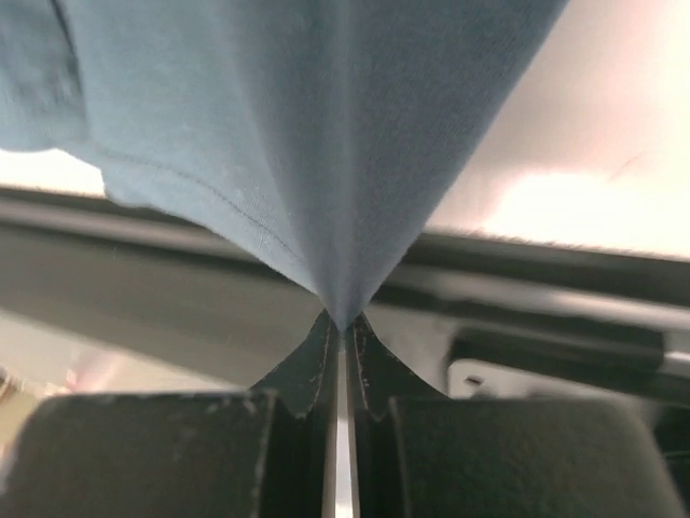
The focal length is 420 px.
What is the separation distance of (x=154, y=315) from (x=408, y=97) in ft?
0.683

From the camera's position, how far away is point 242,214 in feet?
0.456

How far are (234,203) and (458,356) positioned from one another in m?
0.099

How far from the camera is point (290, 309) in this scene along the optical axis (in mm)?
184

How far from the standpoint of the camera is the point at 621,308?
121 mm

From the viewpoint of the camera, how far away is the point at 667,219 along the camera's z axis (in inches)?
3.59

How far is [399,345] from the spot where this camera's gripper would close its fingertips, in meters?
0.033

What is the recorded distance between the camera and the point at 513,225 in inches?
4.20

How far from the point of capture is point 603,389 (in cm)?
14.3

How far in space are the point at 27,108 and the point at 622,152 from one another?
165 mm

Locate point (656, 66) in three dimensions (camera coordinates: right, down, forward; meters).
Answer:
(0.052, -0.033, 0.071)

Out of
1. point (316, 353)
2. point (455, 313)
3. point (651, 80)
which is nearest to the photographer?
point (651, 80)

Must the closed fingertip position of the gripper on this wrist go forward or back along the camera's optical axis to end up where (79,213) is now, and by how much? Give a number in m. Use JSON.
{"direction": "forward", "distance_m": 0.043}

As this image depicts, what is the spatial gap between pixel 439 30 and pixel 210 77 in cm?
5.6

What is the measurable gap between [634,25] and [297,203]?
82 millimetres

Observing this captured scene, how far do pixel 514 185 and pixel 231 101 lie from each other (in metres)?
0.072

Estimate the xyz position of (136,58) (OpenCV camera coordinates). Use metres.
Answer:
(-0.054, -0.052, 0.108)

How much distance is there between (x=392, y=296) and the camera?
152 mm

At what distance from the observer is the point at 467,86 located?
0.271ft

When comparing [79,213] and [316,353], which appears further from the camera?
[79,213]

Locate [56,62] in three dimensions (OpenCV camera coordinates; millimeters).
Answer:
(-82, -56, 118)

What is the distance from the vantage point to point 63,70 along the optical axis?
120 mm

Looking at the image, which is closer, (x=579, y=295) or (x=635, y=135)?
(x=635, y=135)

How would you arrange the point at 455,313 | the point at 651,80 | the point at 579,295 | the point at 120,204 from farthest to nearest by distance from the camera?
the point at 120,204
the point at 455,313
the point at 579,295
the point at 651,80

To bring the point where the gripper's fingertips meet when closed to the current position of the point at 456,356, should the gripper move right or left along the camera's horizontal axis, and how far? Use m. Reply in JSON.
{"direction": "right", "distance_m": 0.043}

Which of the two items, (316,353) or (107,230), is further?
(107,230)

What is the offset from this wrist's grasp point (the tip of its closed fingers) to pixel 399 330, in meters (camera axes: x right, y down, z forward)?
(0.021, 0.008, 0.011)
